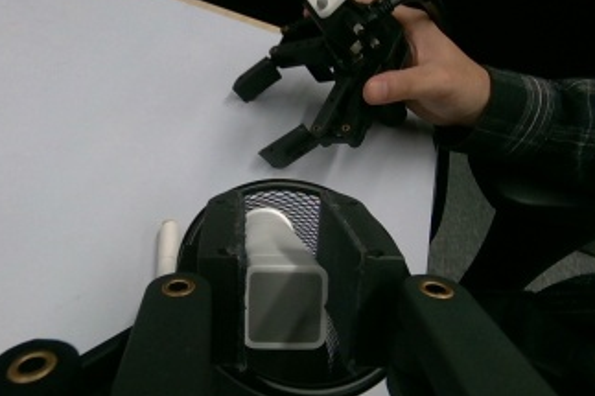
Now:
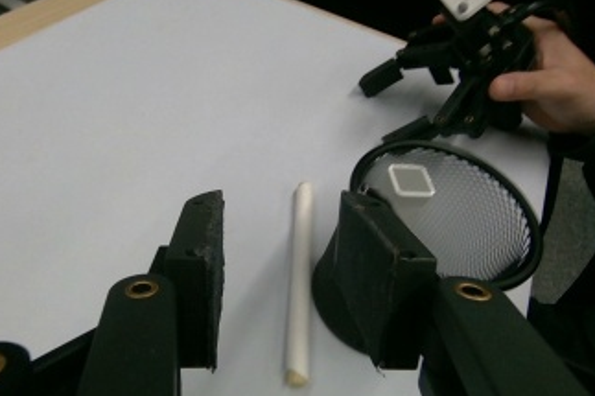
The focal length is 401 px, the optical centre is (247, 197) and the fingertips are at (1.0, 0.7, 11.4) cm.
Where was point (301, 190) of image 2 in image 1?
[164, 232]
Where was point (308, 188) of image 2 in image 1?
[172, 229]
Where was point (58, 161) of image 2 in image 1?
out of view
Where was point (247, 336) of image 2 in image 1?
out of view
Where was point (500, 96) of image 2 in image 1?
[374, 100]
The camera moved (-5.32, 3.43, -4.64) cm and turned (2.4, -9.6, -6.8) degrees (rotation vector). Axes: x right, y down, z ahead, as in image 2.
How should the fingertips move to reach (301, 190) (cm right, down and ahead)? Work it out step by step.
Same point in image 1: (164, 232)
Lens distortion: small
With the camera's turn undone = (164, 232) rotated by (-2.4, 9.6, 6.8) degrees = (228, 242)
Parallax in x = 228 − 301 = -73 px
Pixels from centre = 228 − 247 = -19 px
Depth = (focal length × move right − pixels from centre × move ahead) ÷ parallax = (401 × (-5.32) − (-19) × (-4.64)) ÷ (-73) = (-2133.32 − 88.16) ÷ (-73) = -2221.48 ÷ (-73) = 30.4 cm
Right of the camera = (x − centre x) × depth ÷ focal length = (301 − 247) × 30.4 ÷ 401 = 4.1 cm
Down from the camera = (y − centre y) × depth ÷ focal length = (190 − 197) × 30.4 ÷ 401 = -0.5 cm
From the fingertips = (right, down, depth) − fingertips = (4.1, -0.5, 30.4) − (1.0, 0.7, 11.4) = (3.1, -1.2, 19.0) cm
Between the fingers? no
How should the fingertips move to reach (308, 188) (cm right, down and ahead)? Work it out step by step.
Same point in image 1: (172, 229)
Lens distortion: small
With the camera's turn undone = (172, 229) rotated by (-2.4, 9.6, 6.8) degrees = (236, 240)
Parallax in x = 236 − 308 = -72 px
Pixels from centre = 236 − 247 = -11 px
Depth = (focal length × move right − pixels from centre × move ahead) ÷ parallax = (401 × (-5.32) − (-11) × (-4.64)) ÷ (-72) = (-2133.32 − 51.04) ÷ (-72) = -2184.36 ÷ (-72) = 30.3 cm
Right of the camera = (x − centre x) × depth ÷ focal length = (308 − 247) × 30.3 ÷ 401 = 4.6 cm
Down from the camera = (y − centre y) × depth ÷ focal length = (188 − 197) × 30.3 ÷ 401 = -0.7 cm
From the fingertips = (right, down, depth) − fingertips = (4.6, -0.7, 30.3) − (1.0, 0.7, 11.4) = (3.6, -1.4, 18.9) cm
Between the fingers? no
